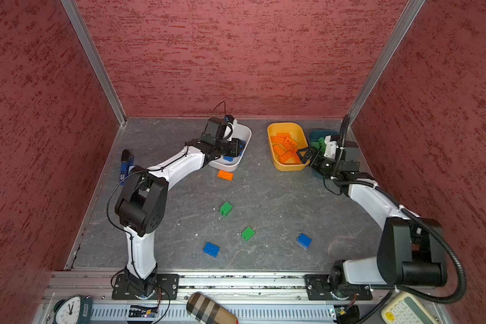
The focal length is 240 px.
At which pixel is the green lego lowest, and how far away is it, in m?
(248, 233), 0.859 m
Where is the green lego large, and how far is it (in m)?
(225, 208), 0.904 m
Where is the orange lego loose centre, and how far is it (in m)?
(286, 141), 1.120 m
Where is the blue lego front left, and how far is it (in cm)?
(211, 249), 81.3 cm
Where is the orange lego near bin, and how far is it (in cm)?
(287, 135), 115.2 cm
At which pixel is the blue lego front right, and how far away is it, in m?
(304, 240), 0.856 m
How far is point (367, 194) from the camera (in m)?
0.57
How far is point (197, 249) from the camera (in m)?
0.83
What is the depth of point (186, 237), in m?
0.86
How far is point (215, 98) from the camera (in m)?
1.18
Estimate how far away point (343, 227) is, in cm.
88.4
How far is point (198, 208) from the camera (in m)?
0.93
